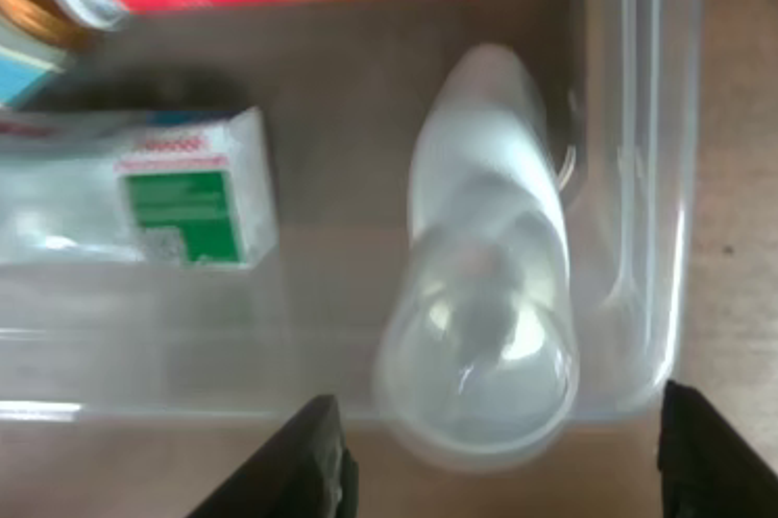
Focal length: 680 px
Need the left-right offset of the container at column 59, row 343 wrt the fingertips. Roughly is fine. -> 7 in left.
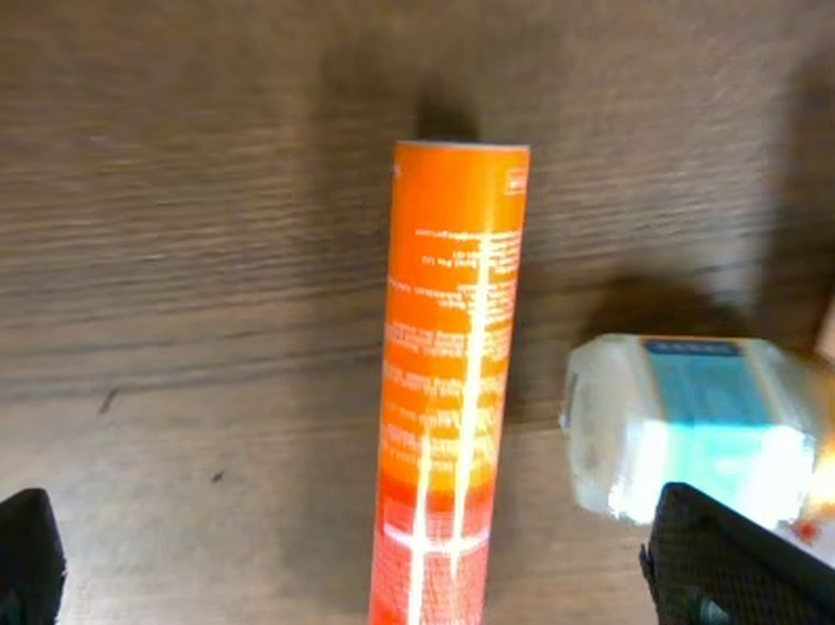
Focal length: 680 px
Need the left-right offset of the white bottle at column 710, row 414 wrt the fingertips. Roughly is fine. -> 3 in right.
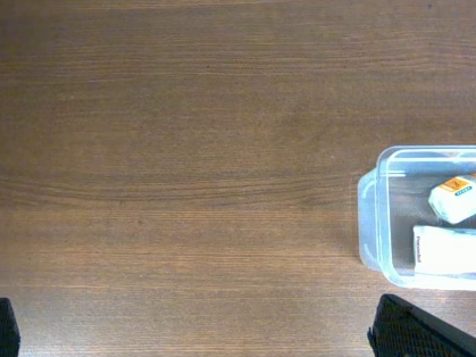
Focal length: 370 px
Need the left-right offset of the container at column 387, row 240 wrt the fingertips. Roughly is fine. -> 7 in right.
